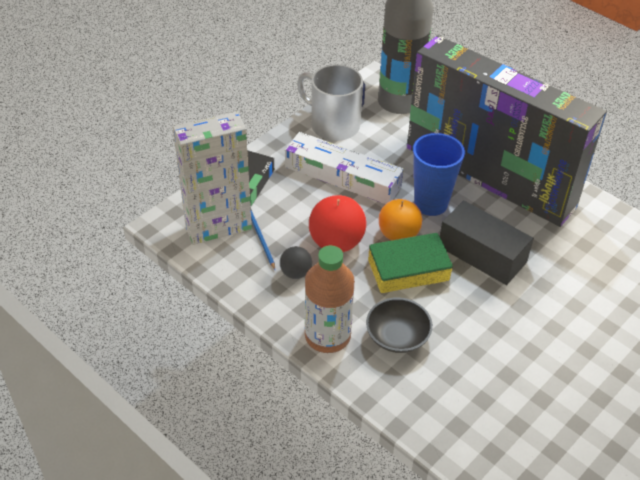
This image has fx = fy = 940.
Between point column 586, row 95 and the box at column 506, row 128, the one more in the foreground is the box at column 506, row 128.
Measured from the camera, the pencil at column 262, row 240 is 1.38 meters away.
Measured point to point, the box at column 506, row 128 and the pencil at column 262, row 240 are 0.39 meters apart.
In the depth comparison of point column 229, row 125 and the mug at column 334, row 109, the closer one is point column 229, row 125.
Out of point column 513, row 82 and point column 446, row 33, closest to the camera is point column 513, row 82.
